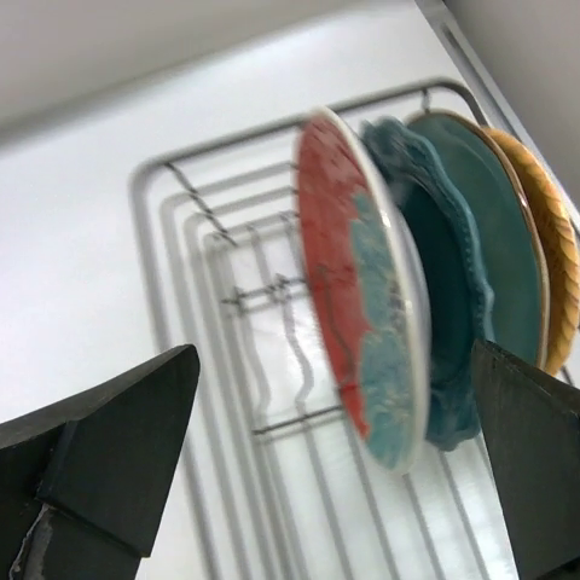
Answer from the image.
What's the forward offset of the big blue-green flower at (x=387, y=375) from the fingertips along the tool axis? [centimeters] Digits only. 6.5
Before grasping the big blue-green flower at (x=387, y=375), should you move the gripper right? Yes.
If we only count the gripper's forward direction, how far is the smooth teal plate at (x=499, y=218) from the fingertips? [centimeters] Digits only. 8.5
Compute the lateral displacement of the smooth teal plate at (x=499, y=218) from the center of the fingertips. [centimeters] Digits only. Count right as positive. 7.4
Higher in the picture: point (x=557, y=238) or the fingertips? Point (x=557, y=238).
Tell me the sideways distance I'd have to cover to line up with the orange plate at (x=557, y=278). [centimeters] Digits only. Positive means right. 11.1
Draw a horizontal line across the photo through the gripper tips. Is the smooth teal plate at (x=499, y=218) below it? No.
